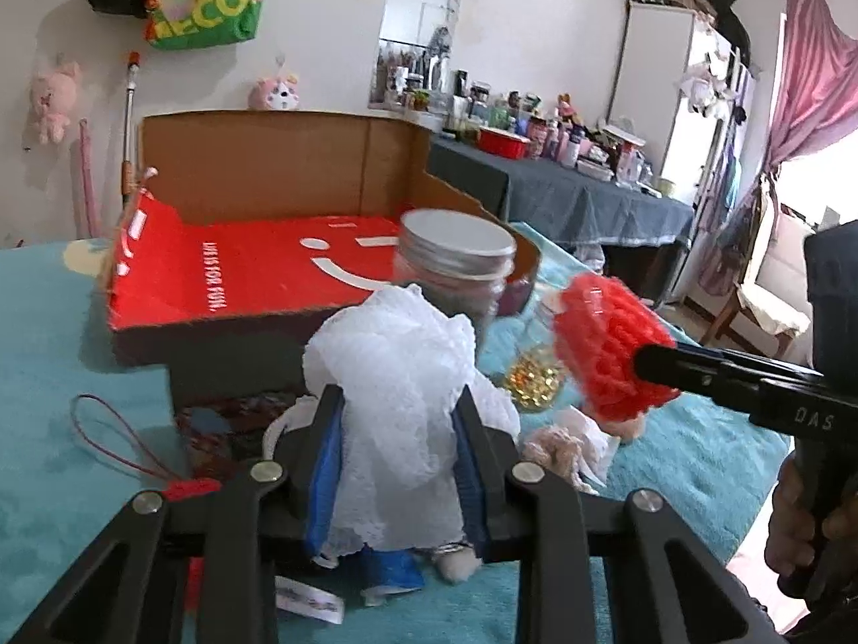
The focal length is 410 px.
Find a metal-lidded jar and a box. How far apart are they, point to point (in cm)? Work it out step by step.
Metal-lidded jar: at (459, 257), depth ≈ 17.7 cm
Box: at (256, 185), depth ≈ 46.5 cm
Gap in the image plane ≈ 23.0 cm
Depth gap = 46.5 − 17.7 = 28.8 cm
Straight-line distance = √(gap in the image plane² + depth gap²) = √(23.0² + 28.8²) = 36.9 cm
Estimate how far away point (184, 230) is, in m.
0.428
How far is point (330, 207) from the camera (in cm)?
52.5
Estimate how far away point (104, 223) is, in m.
1.114
